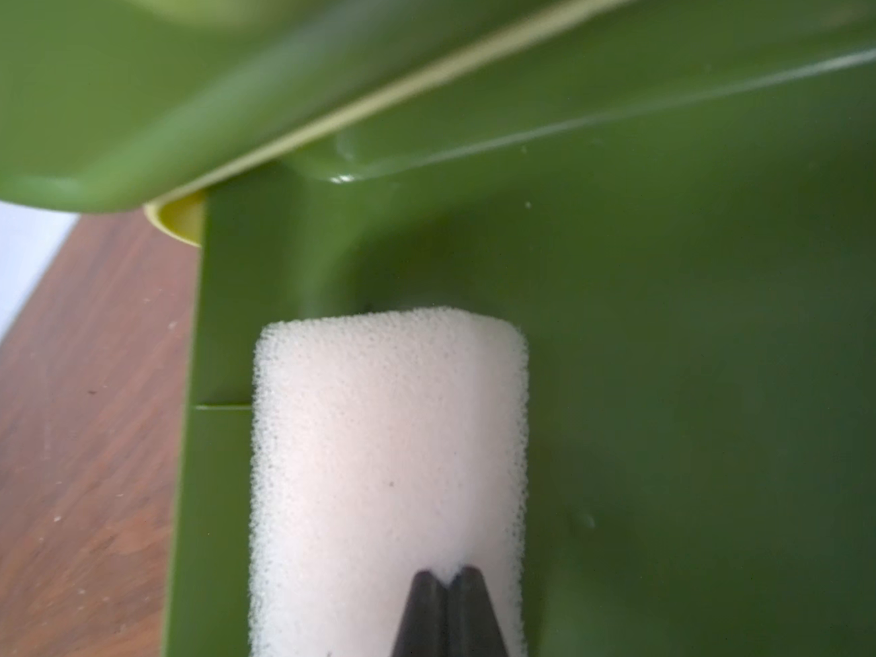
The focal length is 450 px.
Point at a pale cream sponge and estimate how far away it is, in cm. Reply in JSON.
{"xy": [390, 398], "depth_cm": 10.7}
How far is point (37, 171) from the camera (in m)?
0.078
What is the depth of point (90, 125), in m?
0.070
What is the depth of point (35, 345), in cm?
37.7
